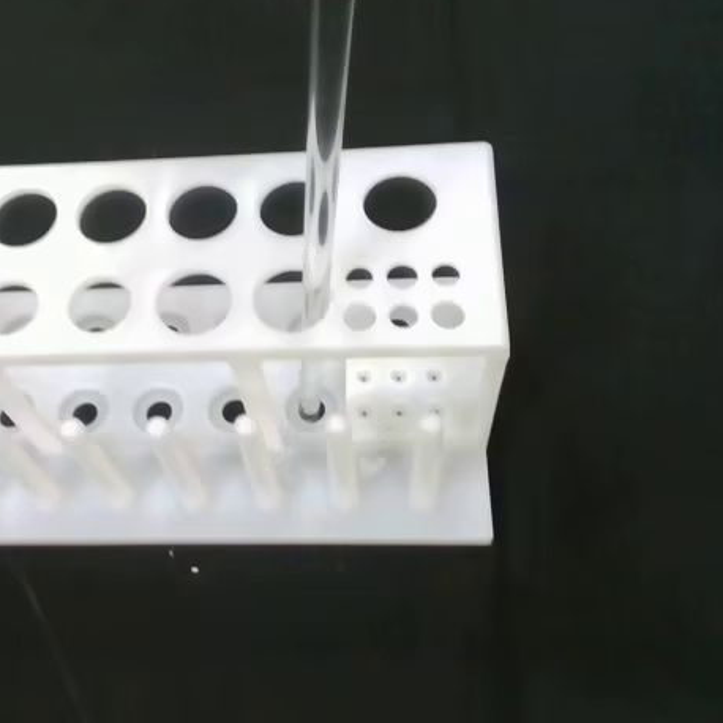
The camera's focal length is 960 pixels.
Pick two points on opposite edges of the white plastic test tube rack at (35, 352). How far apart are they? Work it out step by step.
Actual span ≈ 13.1 cm
Opposite edges: (126, 163), (127, 542)
Span in the image = √((127 - 126)² + (542 - 163)²) = 379 px
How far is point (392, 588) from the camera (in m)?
0.324
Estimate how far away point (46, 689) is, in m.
0.321
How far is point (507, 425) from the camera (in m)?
0.346
